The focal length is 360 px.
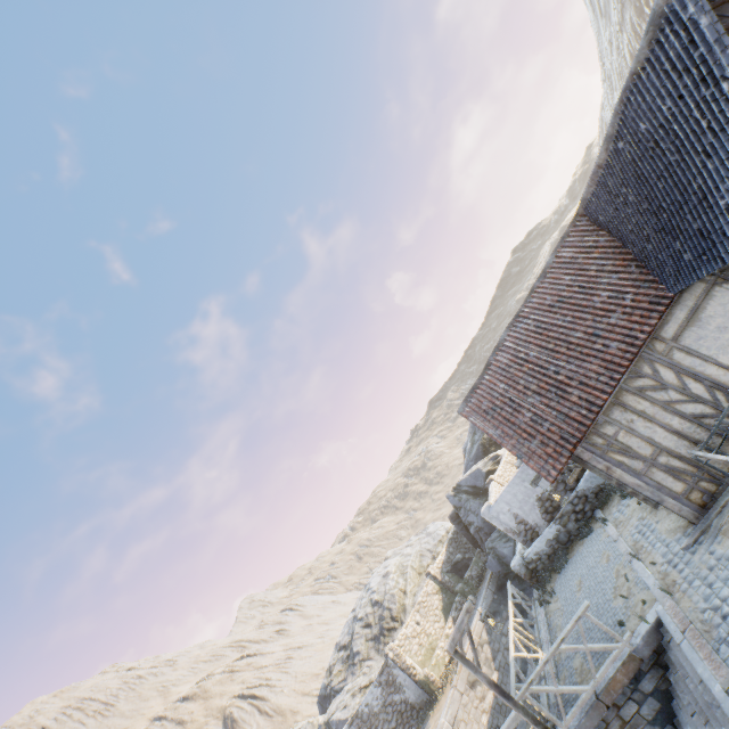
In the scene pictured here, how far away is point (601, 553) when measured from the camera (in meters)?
11.7

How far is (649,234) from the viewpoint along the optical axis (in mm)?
8578

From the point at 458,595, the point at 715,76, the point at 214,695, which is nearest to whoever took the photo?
the point at 715,76

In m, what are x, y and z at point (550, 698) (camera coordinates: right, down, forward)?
(4.94, 8.87, 9.67)

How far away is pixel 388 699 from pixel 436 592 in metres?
6.41

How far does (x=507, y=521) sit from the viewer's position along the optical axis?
51.9ft

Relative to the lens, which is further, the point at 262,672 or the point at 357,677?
the point at 262,672

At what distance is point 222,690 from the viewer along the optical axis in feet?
177

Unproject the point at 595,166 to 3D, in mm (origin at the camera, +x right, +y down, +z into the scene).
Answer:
(6101, -5227, 9641)

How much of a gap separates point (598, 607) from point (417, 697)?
1528 cm

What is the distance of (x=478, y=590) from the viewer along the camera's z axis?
78.4 feet

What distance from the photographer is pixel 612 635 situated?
26.8ft

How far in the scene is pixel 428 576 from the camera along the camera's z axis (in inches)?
992

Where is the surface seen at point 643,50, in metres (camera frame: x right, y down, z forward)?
(4.85, -5.46, 6.35)

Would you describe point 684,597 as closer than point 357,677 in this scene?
Yes

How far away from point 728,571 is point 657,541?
8.75 ft

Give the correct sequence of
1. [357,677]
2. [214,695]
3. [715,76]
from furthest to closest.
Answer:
[214,695]
[357,677]
[715,76]

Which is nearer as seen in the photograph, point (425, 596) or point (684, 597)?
point (684, 597)

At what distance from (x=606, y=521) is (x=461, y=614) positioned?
6395mm

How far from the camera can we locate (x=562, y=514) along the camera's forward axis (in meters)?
14.5

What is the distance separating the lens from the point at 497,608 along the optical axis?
21.2 metres

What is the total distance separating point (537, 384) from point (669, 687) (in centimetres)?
713

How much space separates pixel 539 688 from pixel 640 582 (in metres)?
3.57
